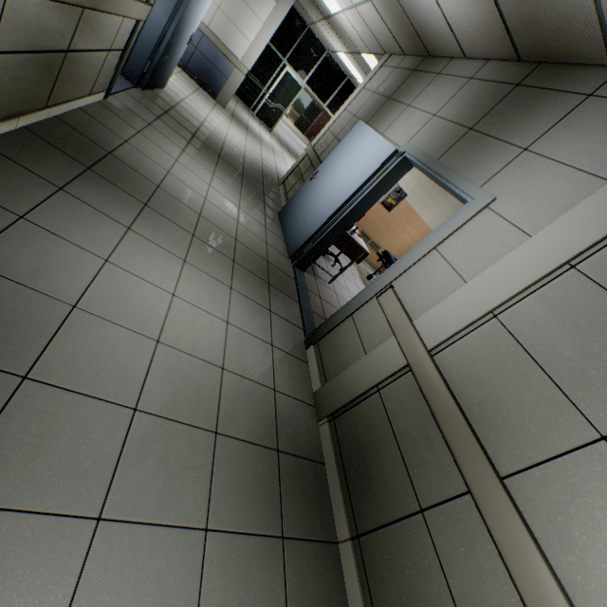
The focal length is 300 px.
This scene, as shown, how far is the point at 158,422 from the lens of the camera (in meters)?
1.68

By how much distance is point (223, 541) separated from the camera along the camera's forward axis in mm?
1530

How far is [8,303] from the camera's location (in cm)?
153

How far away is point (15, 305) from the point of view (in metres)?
1.54

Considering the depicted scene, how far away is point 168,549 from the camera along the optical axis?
1353 mm

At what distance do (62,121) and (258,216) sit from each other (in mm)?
2579

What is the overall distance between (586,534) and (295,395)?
1883 mm

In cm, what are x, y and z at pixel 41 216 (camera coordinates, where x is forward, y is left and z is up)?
(199, 172, 57)

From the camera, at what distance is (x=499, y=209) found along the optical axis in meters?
2.35

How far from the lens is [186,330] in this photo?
7.38 ft

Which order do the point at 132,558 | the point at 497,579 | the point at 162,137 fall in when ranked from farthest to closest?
the point at 162,137
the point at 497,579
the point at 132,558

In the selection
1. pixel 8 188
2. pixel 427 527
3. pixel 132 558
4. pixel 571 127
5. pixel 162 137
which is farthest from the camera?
pixel 162 137

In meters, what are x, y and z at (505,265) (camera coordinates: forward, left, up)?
(2.05, -1.37, 0.26)

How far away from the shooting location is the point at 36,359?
1.46 meters

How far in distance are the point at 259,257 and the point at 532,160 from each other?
9.43 feet

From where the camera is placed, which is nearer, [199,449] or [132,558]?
[132,558]

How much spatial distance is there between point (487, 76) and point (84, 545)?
16.0 ft

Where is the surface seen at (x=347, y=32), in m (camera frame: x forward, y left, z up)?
(7.06, -1.03, 6.30)

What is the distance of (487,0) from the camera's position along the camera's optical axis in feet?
8.90

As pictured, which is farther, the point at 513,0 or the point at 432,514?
the point at 513,0

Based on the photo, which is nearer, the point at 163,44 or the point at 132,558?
the point at 132,558

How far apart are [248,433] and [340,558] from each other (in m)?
0.98

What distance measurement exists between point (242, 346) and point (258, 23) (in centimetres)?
866
